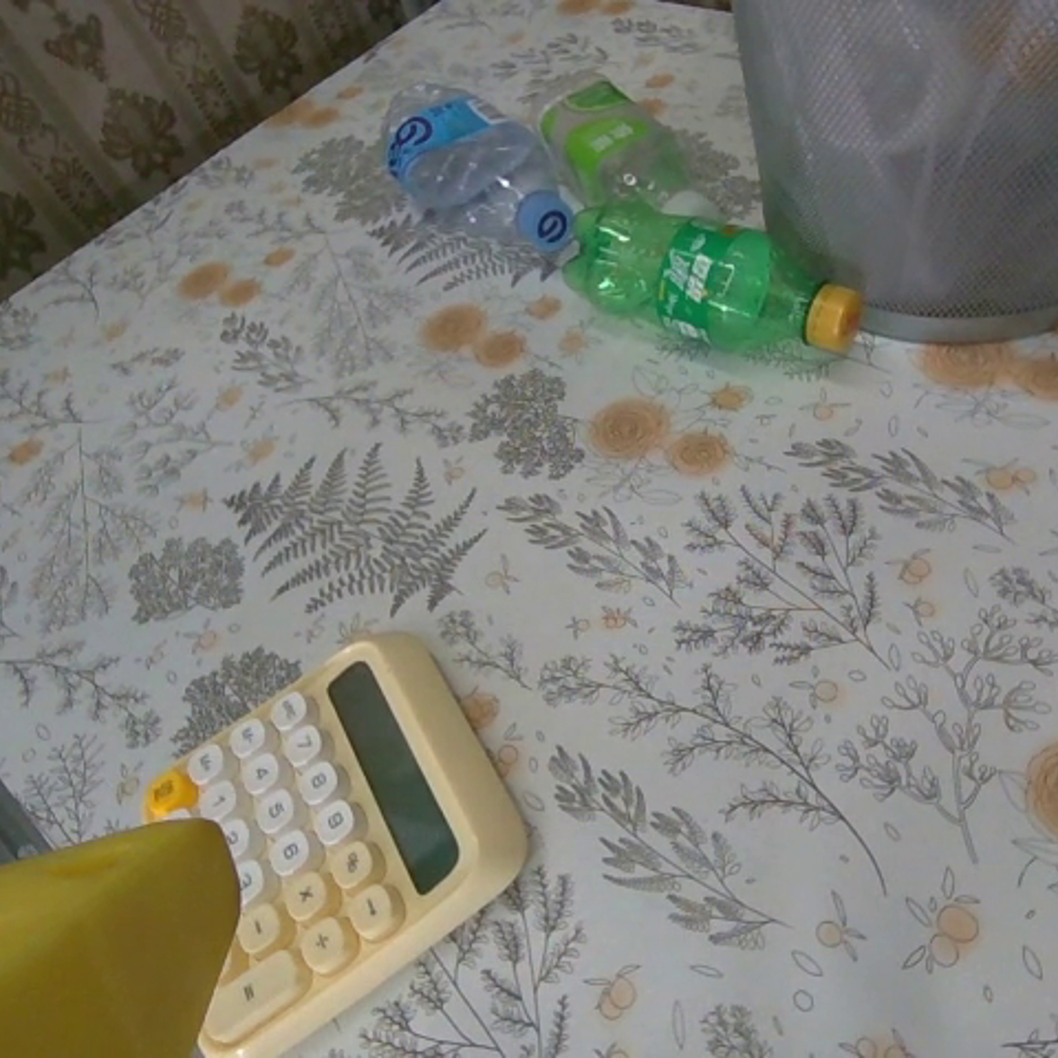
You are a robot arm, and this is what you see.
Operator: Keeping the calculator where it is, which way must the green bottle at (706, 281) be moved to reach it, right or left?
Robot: left
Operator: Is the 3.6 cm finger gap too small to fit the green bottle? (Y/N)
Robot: Y.
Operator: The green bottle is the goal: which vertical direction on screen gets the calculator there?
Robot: up
